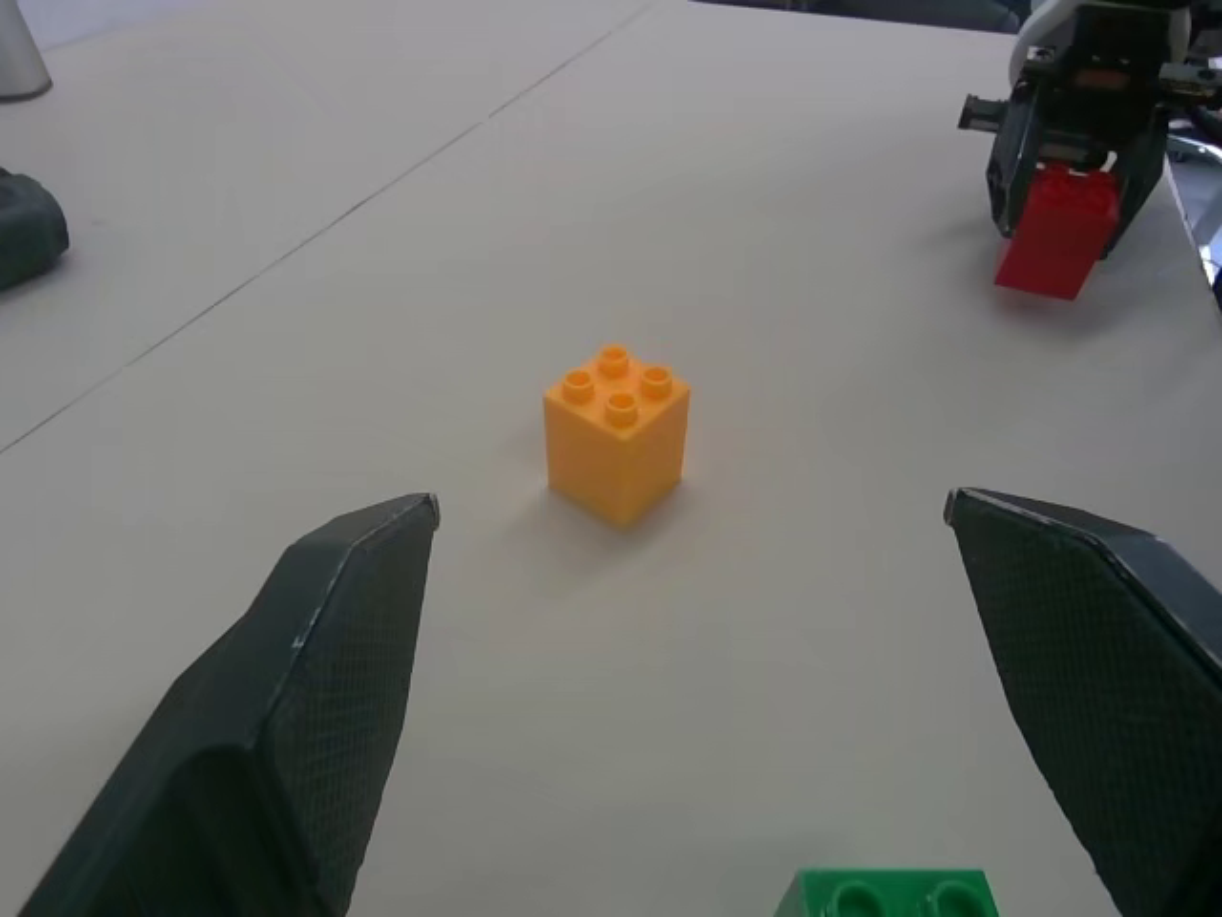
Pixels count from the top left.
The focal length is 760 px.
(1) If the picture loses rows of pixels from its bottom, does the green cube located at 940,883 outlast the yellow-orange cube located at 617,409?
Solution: No
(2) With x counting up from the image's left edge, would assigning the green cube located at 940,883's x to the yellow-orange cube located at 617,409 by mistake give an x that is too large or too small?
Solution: Too large
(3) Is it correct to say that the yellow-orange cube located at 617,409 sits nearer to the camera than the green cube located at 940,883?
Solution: No
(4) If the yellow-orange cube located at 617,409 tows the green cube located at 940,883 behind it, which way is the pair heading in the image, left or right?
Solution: Left
